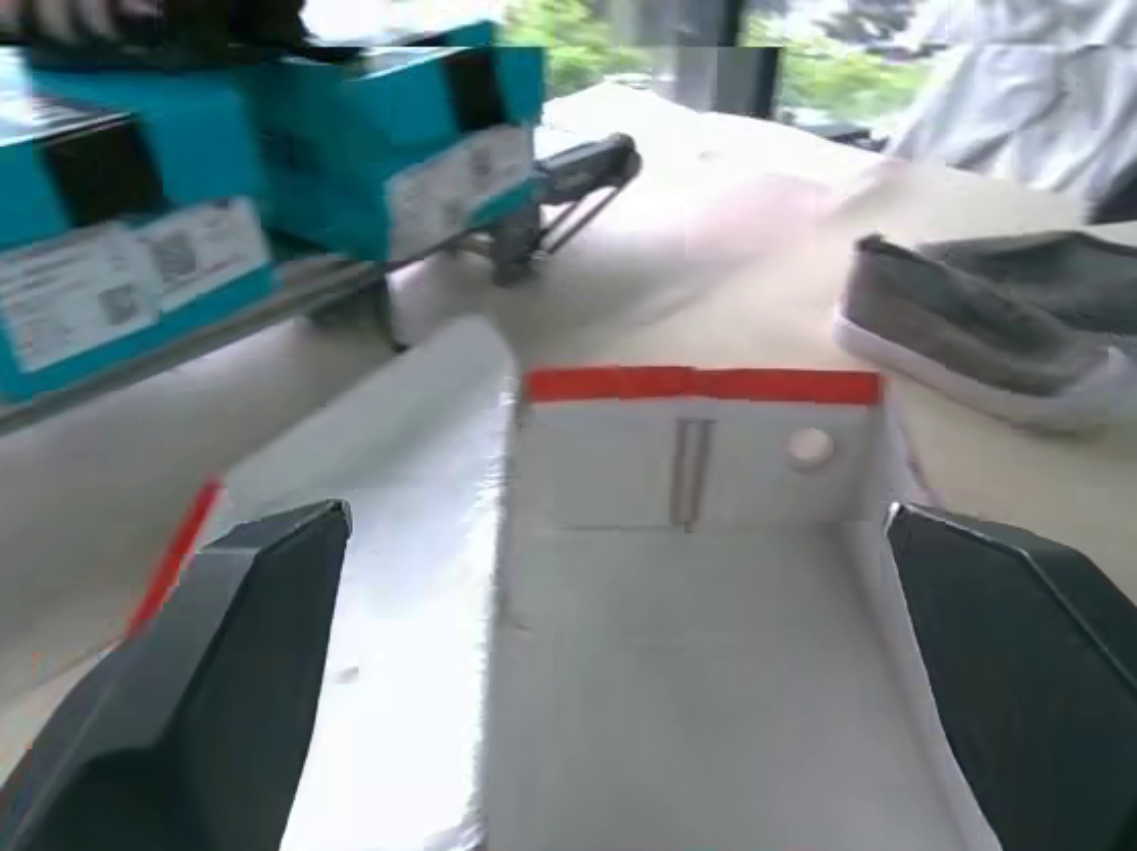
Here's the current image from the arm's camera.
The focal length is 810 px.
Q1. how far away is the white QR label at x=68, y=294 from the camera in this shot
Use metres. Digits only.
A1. 0.287

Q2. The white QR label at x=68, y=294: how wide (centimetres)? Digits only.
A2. 5.0

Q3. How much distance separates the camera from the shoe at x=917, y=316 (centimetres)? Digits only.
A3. 44.0

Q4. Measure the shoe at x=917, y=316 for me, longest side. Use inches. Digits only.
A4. 6.1

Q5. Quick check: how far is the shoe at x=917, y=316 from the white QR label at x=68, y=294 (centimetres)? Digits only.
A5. 40.6

